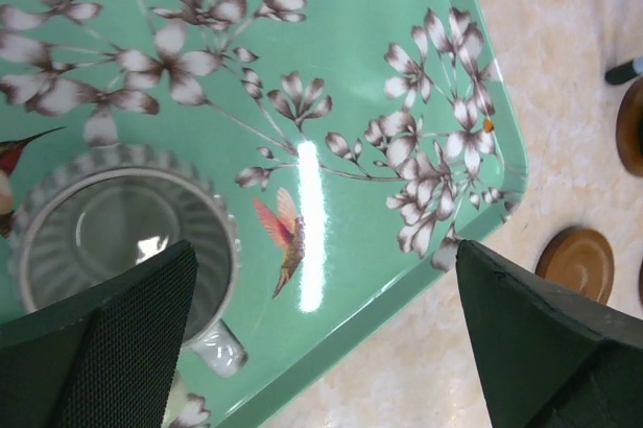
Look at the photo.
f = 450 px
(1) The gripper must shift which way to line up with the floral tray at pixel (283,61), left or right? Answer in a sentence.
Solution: The lateral correction needed for the floral tray is to the left.
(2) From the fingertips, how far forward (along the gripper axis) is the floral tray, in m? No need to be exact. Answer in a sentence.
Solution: The forward offset of the floral tray from the gripper's fingertips along the approach axis is 0.17 m.
